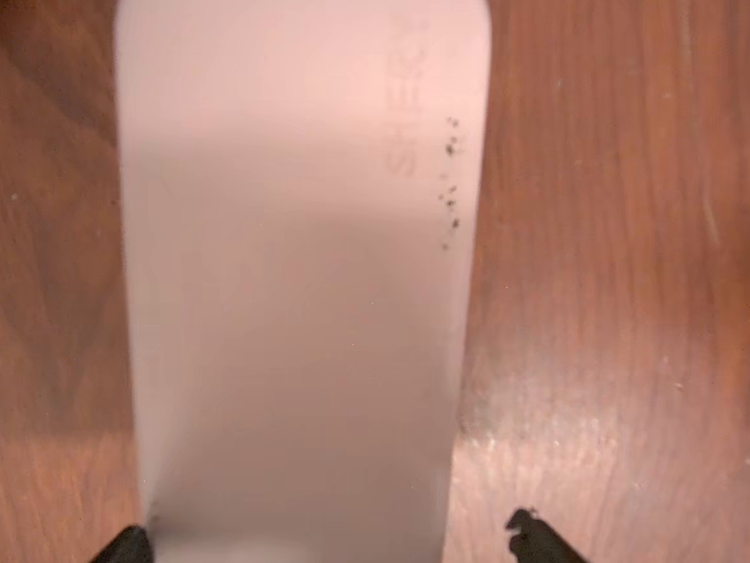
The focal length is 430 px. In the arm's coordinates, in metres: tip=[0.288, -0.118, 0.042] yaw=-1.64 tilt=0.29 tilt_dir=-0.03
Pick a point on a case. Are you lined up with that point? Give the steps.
Case: at (298, 225)
Going straight down, the gripper lands at: (340, 530)
Error right in the picture ≈ -0.008 m
Error up in the picture ≈ 0.062 m
Picture right, in the arm's axes = (cos(yaw), sin(yaw)) = (cos(-1.64), sin(-1.64)) = (-0.069, -0.998)
Picture up, in the arm's axes = (-sin(yaw), cos(yaw)) = (0.998, -0.069)
Move = error right × picture right + error up × picture up = -0.008 × (-0.069, -0.998) + 0.062 × (0.998, -0.069) = (0.062, 0.004) m
New position = tip + move = (0.288, -0.118) + (0.062, 0.004) = (0.350, -0.114) m
Distance to move = √(0.062² + 0.004²) = 0.062 m
Lined up (within 0.02 m)? 0.062 ≥ 0.02, so no
